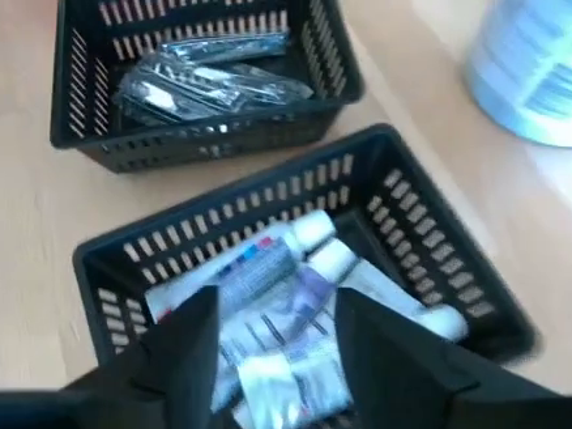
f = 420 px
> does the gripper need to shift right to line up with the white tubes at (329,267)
Yes.
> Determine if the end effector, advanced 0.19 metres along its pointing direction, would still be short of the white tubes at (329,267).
No.
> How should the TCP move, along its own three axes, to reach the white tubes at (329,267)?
Right: 0.031 metres, down: 0.031 metres, forward: 0.089 metres.
